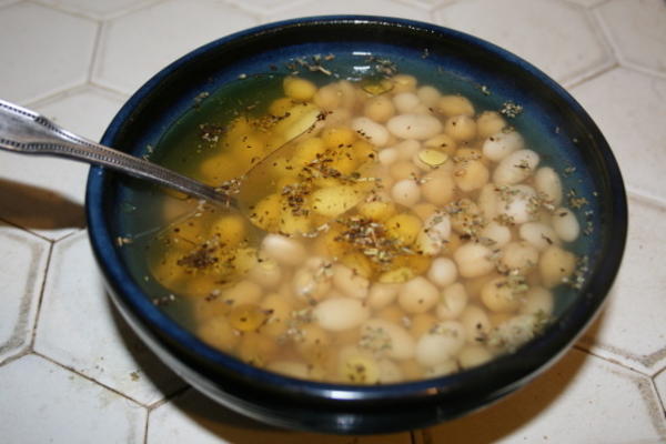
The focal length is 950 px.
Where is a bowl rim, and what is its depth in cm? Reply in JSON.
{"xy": [343, 393], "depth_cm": 23.3}
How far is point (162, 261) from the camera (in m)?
0.285
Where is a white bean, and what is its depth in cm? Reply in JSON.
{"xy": [414, 127], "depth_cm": 32.6}
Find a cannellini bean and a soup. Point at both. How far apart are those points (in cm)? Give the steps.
Cannellini bean: at (340, 313), depth: about 27.7 cm
Soup: at (366, 233), depth: about 29.4 cm
Offset in the image plane: about 2.5 cm
Depth offset = 29.4 - 27.7 = 1.7 cm
Straight-line distance = sqrt(offset in the image plane^2 + depth offset^2) = sqrt(2.5^2 + 1.7^2) = 3.0 cm
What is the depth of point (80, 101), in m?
0.398
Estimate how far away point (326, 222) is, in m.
0.299
